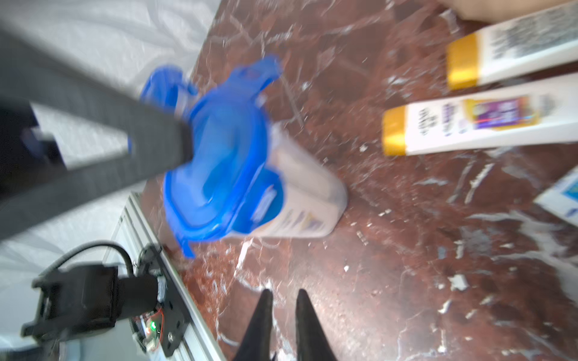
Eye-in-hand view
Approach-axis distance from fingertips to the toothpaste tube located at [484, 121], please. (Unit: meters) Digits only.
0.083
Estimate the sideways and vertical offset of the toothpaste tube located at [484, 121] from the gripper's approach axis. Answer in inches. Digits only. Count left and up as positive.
[-5.5, 2.4]
